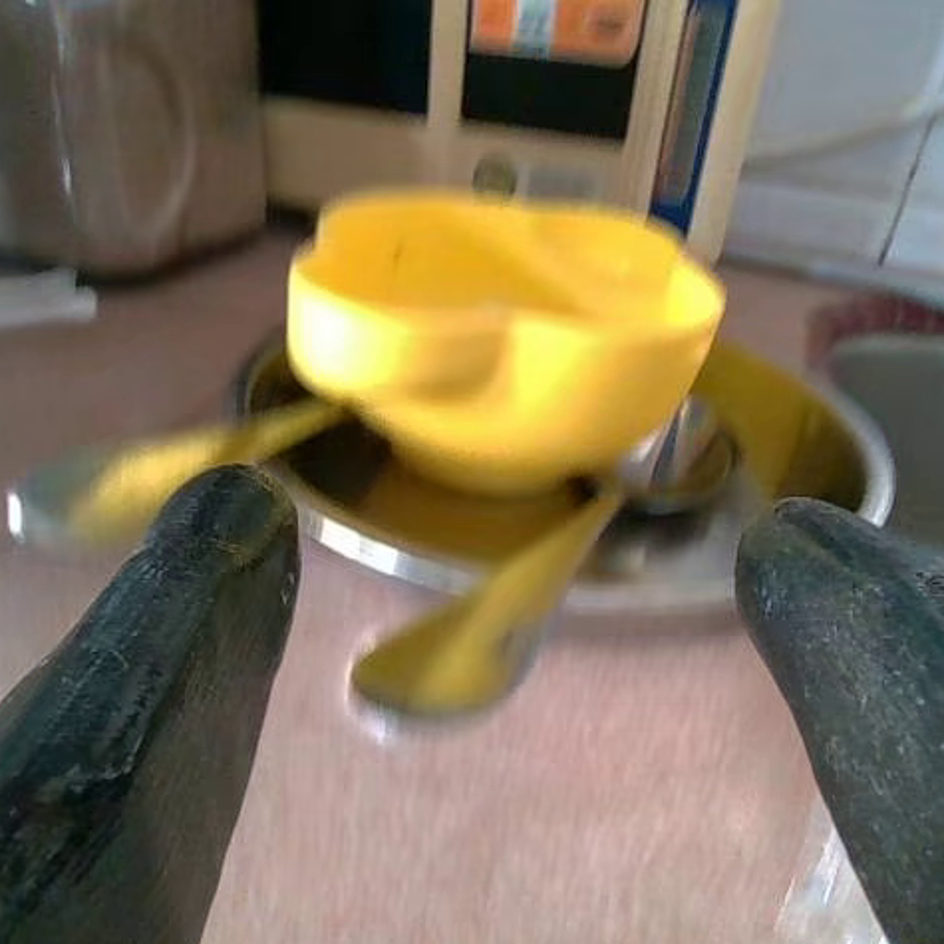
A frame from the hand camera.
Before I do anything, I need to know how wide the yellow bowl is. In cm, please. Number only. 9.3
